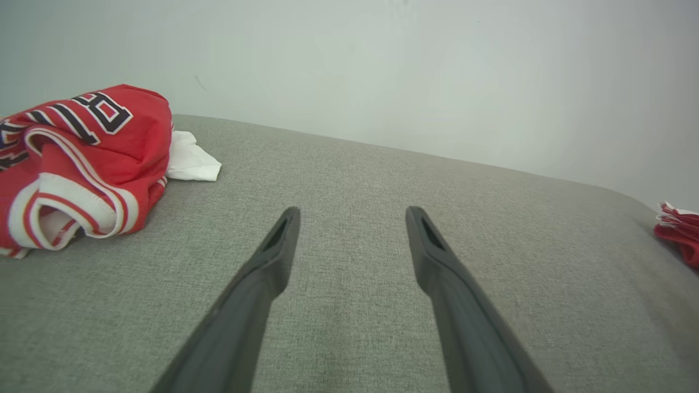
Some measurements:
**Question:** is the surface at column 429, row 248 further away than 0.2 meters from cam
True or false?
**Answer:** False.

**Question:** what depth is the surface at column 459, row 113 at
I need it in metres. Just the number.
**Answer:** 0.608

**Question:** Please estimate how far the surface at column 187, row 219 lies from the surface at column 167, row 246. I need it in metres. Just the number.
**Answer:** 0.029

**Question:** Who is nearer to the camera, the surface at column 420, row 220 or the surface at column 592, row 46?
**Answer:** surface at column 420, row 220

